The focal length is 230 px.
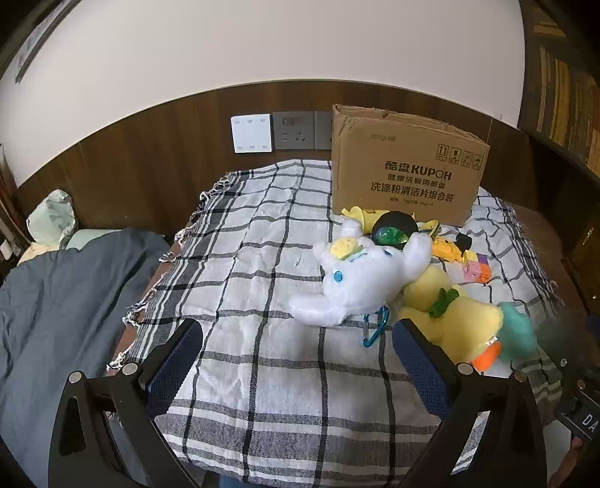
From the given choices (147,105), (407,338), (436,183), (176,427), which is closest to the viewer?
(407,338)

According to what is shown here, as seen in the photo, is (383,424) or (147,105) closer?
(383,424)

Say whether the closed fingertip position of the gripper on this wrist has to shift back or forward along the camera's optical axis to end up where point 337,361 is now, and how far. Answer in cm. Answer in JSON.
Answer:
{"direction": "forward", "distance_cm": 6.1}

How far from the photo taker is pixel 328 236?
311 mm

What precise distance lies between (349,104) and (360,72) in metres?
0.09

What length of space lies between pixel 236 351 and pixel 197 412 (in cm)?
7.2

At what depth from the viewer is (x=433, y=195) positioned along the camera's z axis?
0.29 metres

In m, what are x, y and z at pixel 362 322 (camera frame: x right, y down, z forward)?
(0.066, 0.068, 0.218)

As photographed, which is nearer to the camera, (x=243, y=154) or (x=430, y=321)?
(x=430, y=321)

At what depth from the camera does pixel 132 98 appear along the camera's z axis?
16.22 inches

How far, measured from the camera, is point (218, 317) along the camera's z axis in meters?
0.23

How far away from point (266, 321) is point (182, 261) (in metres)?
0.17

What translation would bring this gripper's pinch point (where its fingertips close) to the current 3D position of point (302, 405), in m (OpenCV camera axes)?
(0.005, 0.091, 0.033)

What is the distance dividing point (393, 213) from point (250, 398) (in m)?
0.25

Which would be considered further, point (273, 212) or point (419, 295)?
point (273, 212)

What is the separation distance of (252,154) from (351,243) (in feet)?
1.23

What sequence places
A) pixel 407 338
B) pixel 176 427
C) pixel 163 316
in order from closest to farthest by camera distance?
pixel 407 338 < pixel 176 427 < pixel 163 316

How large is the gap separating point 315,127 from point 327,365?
43.2 centimetres

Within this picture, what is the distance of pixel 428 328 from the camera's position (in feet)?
0.55

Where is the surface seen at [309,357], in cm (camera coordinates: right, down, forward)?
(1.1, 9.3, 19.5)

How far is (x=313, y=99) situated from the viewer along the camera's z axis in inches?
15.25

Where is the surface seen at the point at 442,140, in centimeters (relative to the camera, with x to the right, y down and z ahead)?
(19.3, -15.1, 23.5)

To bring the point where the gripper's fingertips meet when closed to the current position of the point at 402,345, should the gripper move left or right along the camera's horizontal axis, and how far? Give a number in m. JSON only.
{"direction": "right", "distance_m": 0.047}

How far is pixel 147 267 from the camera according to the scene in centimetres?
53.6

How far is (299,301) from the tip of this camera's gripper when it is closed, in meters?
0.08

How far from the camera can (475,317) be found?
0.485 feet

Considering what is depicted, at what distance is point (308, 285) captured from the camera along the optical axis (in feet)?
0.84
